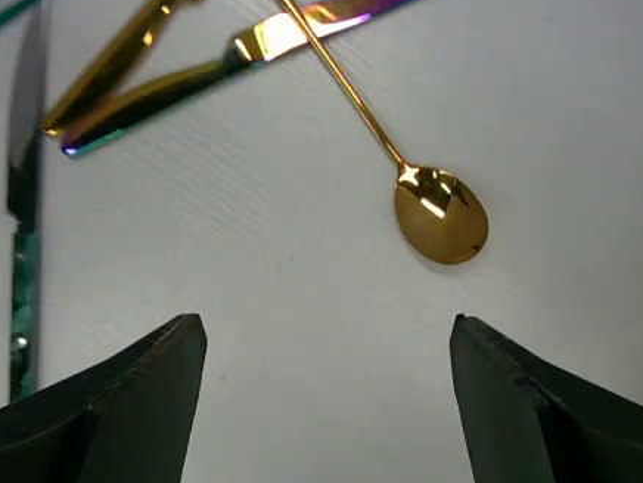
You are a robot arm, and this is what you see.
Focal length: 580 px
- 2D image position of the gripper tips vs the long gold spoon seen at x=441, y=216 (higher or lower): lower
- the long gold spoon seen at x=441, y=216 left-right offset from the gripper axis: right: 5.6 cm
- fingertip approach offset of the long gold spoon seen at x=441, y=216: 11.2 cm
